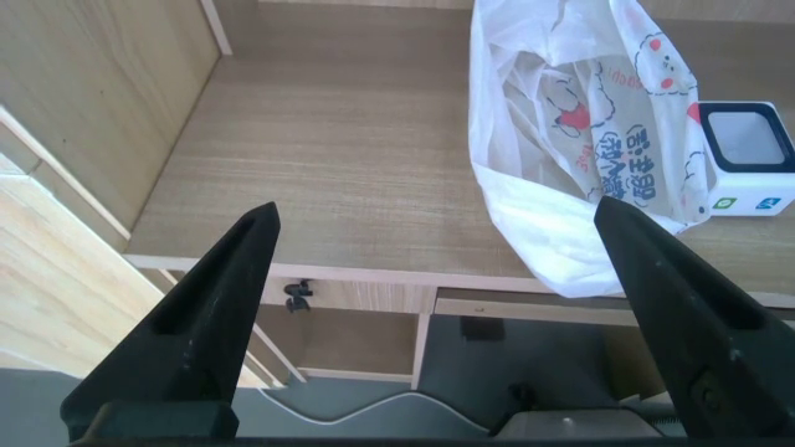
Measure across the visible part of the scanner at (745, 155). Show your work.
Physical span ≈ 12.4 cm
Opposite edges: (745, 102), (745, 215)
Apparent span = 215 - 102 = 113 px
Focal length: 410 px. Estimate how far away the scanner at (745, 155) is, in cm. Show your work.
Depth = focal length · physical span / apparent span = 410 · 12.4 / 113 = 45.0 cm
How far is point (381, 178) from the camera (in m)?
0.463
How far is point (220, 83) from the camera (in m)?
0.548
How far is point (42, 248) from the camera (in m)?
0.414
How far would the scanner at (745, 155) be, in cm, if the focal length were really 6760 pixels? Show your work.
Depth = focal length · physical span / apparent span = 6760 · 12.4 / 113 = 741.8 cm
